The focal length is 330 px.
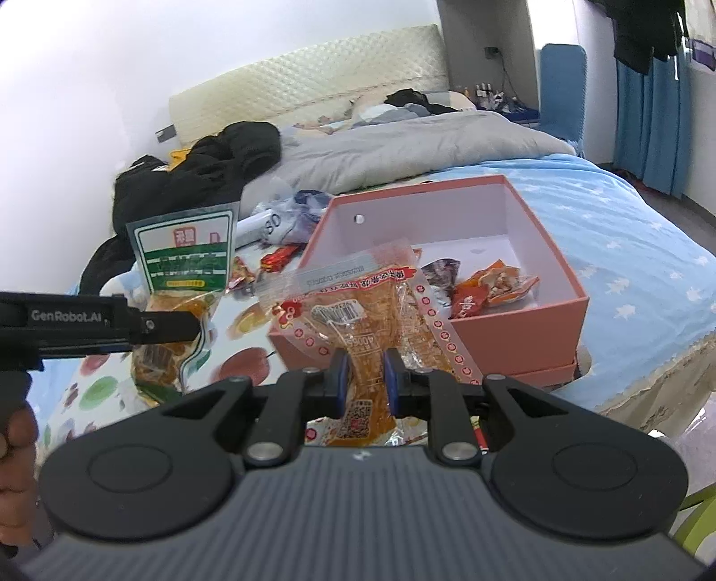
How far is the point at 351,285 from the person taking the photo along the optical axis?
0.163 m

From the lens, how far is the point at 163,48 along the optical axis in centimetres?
152.8

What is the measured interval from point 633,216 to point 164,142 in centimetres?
256.8

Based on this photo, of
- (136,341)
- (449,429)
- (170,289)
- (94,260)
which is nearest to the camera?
(449,429)

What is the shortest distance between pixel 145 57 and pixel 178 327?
2.496 metres

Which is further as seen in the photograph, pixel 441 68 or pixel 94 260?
pixel 441 68

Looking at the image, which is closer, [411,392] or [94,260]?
[411,392]

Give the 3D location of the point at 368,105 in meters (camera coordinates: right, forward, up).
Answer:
(0.026, 1.689, 0.964)

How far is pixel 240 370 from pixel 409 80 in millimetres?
1979

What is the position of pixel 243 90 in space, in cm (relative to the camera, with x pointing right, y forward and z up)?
(-74.7, 173.3, 116.3)

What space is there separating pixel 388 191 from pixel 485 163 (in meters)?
0.447

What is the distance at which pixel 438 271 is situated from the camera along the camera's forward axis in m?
0.439

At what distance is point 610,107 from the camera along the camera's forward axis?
61.19 inches

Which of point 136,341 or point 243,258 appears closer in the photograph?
point 136,341

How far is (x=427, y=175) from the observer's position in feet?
2.818

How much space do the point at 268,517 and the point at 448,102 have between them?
1.823 meters

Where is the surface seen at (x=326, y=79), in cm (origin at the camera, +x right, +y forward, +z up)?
(-22.6, 177.0, 121.2)

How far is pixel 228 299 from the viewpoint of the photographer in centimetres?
60.1

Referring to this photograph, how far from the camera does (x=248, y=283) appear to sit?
2.065ft

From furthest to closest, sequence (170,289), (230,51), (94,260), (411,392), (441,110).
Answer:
(230,51)
(441,110)
(94,260)
(170,289)
(411,392)

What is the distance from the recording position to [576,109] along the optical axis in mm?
1280

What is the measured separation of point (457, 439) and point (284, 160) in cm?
99.3

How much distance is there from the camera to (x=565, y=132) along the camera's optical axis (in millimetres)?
1427
